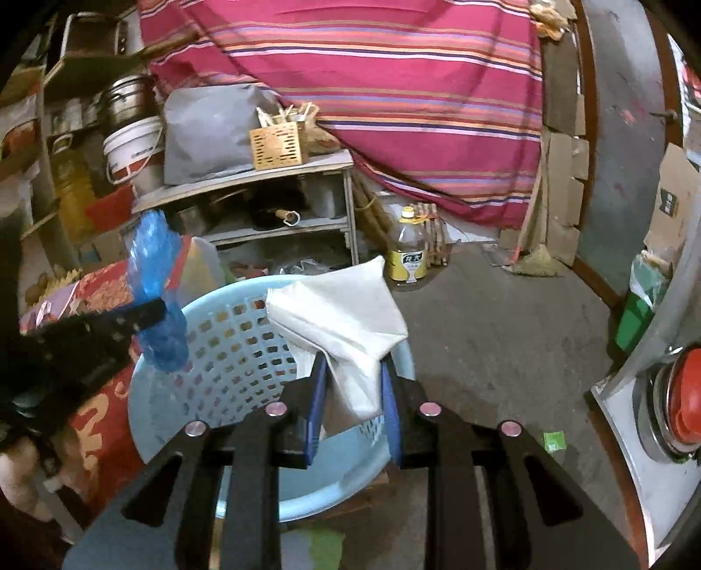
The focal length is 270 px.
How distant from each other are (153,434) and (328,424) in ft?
0.546

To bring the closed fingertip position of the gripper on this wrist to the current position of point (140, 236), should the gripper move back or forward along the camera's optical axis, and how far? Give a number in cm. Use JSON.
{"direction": "forward", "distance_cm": 3.4}

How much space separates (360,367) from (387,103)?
1082 mm

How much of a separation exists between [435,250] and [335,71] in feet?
2.942

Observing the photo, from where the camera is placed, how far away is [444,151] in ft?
3.272

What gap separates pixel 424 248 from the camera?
1.049 m

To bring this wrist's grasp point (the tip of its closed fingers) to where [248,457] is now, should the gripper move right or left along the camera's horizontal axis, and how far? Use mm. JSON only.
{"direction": "left", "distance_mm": 27}

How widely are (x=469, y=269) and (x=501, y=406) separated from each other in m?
0.728

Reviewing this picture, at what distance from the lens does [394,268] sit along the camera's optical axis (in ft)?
3.480

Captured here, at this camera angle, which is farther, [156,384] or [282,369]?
[282,369]

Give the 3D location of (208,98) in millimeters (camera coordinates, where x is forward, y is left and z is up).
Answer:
(623, 465, 613)

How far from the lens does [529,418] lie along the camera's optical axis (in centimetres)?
58.4

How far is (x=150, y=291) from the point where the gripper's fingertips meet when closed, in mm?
165

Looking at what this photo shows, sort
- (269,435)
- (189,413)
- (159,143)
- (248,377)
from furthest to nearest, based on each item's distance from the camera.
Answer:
(159,143) > (248,377) > (189,413) > (269,435)

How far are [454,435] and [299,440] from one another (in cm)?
4.4

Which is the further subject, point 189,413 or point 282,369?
point 282,369

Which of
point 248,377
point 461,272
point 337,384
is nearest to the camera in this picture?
point 337,384

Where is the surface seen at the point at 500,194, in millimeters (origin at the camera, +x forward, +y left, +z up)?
(1132, -737, 461)

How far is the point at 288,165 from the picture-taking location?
705 millimetres

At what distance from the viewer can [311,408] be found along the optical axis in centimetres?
8.0

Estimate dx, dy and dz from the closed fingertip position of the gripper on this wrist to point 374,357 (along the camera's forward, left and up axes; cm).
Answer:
(-2.1, -0.8, 0.8)

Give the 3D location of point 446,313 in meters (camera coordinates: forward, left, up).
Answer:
(0.985, -0.361, -0.097)

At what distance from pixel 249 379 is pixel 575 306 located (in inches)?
50.80

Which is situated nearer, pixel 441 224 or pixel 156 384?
pixel 156 384

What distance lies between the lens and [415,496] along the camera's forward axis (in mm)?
445

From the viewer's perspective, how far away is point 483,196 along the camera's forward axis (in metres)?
1.134

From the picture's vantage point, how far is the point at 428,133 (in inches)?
37.33
